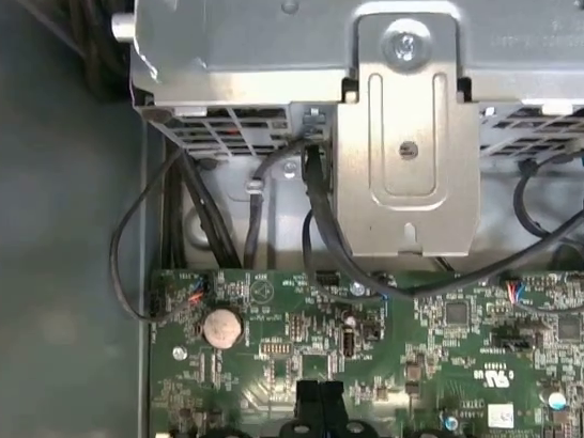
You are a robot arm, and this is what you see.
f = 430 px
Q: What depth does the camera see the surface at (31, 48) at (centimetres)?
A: approximately 13.4 centimetres
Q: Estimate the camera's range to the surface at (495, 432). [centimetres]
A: approximately 21.5 centimetres
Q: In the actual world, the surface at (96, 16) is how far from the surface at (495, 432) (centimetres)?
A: approximately 25.7 centimetres
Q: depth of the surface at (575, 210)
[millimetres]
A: approximately 236 millimetres
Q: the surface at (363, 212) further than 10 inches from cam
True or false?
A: false
